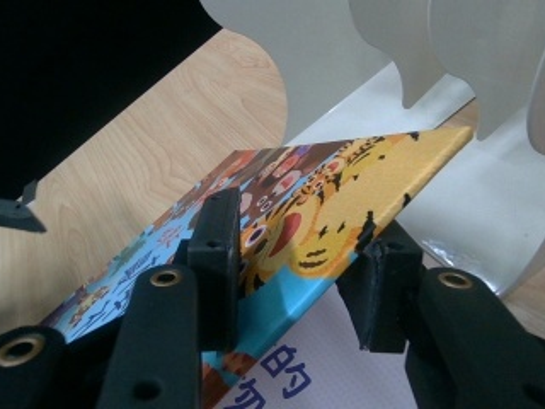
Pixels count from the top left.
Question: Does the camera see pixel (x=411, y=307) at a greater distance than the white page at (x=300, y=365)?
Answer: No

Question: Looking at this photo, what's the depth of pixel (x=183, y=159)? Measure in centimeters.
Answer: Around 37.3 cm

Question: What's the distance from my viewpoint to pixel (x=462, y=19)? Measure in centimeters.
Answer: Around 16.4 cm

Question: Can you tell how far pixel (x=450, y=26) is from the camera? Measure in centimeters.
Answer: Around 16.3 cm

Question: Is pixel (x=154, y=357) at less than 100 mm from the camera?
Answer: Yes

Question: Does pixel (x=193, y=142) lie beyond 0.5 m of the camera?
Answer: No

